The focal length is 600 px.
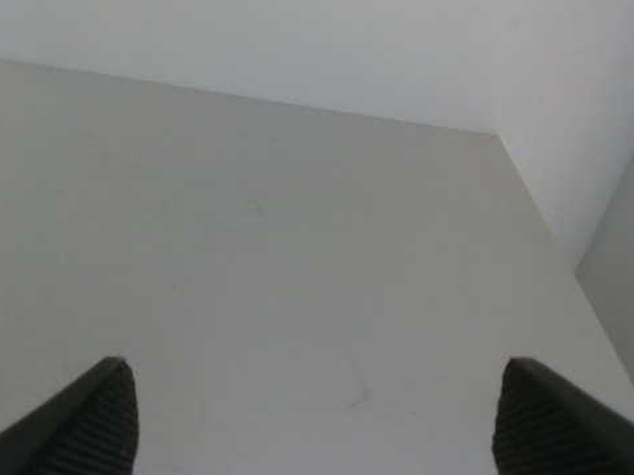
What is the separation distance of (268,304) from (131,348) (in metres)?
0.09

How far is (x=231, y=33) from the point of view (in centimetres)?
57.9

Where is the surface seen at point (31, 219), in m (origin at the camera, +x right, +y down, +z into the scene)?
(-0.186, -0.012, 0.380)

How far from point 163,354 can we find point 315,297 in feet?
0.34

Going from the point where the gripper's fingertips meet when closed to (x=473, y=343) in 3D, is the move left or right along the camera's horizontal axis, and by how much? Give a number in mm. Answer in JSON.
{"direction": "right", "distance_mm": 91}

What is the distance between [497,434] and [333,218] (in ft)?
1.09

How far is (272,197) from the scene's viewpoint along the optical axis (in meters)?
0.46

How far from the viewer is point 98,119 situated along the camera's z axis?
0.52 m

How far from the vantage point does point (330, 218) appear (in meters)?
0.45

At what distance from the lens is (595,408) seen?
96 mm

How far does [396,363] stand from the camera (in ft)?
1.08

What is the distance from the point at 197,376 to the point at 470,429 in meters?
0.14

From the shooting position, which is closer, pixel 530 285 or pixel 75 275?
pixel 75 275

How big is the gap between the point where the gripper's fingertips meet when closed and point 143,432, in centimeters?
17.1

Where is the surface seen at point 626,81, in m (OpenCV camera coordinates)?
(0.308, -0.156, 0.619)

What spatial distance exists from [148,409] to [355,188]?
0.910 ft

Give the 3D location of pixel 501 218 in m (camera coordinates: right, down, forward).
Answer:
(0.149, -0.015, 0.495)

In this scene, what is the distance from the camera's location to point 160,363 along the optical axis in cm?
29.7

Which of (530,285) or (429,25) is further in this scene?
(429,25)

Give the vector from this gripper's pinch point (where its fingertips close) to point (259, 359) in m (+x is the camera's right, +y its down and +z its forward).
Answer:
(-0.030, 0.032, 0.194)

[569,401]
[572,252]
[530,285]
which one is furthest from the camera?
[572,252]

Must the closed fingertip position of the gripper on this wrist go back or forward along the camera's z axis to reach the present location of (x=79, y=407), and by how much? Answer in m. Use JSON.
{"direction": "back", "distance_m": 0.028}

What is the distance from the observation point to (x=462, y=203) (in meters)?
0.50

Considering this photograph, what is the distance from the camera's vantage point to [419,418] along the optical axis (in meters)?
0.30

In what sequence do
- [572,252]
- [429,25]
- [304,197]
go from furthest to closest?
1. [572,252]
2. [429,25]
3. [304,197]

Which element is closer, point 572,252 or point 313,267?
point 313,267

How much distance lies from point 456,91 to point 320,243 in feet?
0.95
